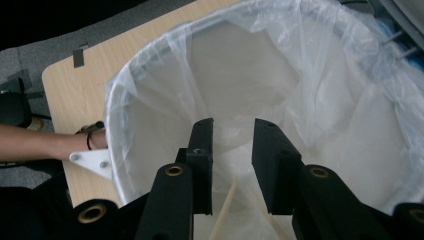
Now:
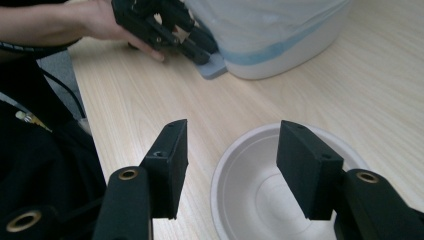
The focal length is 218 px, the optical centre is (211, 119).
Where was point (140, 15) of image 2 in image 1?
hidden
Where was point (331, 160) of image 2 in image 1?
on the gripper
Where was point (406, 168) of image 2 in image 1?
out of view
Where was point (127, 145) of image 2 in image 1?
out of view
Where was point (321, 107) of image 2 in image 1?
out of view
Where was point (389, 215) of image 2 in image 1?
on the gripper
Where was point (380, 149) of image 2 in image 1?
out of view
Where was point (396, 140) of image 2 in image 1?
out of view
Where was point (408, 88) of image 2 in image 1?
out of view
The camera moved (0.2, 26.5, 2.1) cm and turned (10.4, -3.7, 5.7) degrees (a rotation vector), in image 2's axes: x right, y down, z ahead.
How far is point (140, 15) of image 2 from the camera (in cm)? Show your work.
Match in image 1: hidden, so can't triangulate
Depth by eye ≈ 26.2 cm
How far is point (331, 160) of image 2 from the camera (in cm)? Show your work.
Match in image 1: it moves with the camera, so can't triangulate
Depth by eye ≈ 6.7 cm
